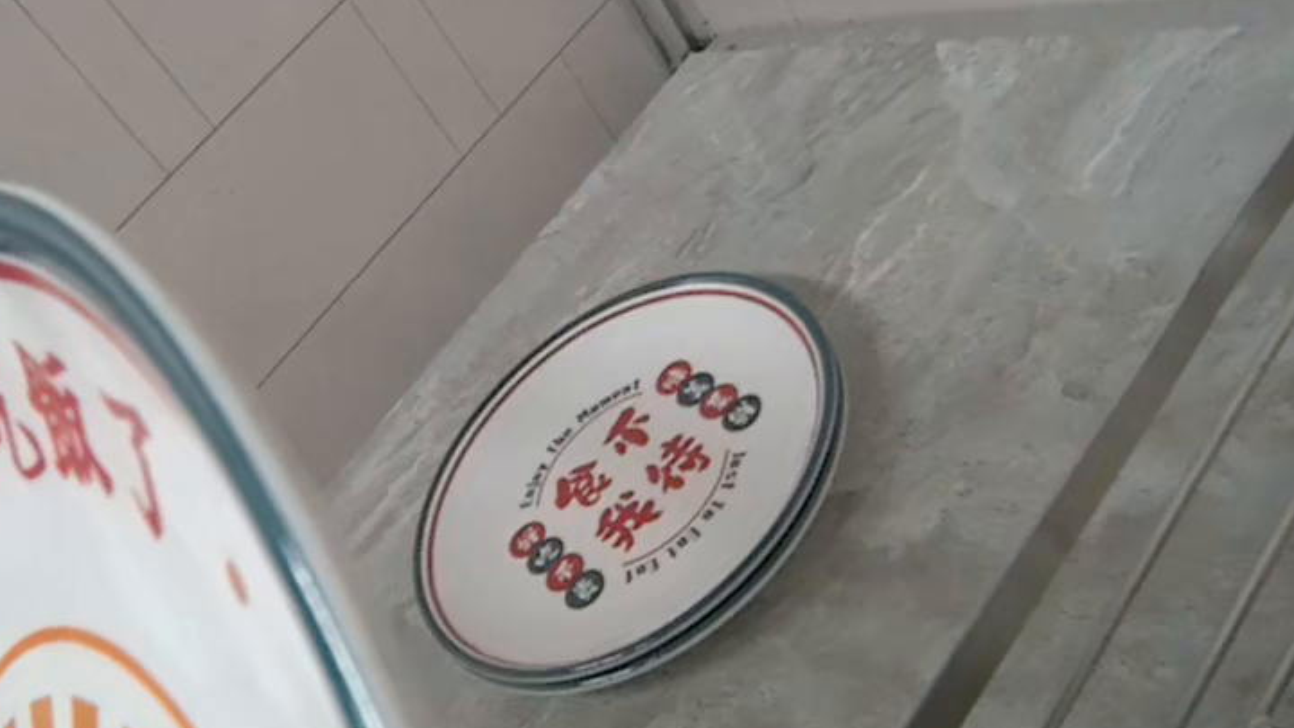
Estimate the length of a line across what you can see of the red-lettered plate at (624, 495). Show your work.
Real size ≈ 19.6 cm
Edge pixels: (460, 655), (806, 310)
Size in pixels = sqrt((806 - 460)^2 + (655 - 310)^2) = 489 px
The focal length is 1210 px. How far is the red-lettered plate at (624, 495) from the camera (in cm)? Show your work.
Depth = focal length * real size / size in pixels = 1210 * 19.6 / 489 = 48.5 cm
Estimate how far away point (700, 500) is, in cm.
48.7
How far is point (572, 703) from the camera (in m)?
0.473
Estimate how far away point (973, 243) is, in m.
0.511
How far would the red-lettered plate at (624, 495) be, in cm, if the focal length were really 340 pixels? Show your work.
Depth = focal length * real size / size in pixels = 340 * 19.6 / 489 = 13.6 cm
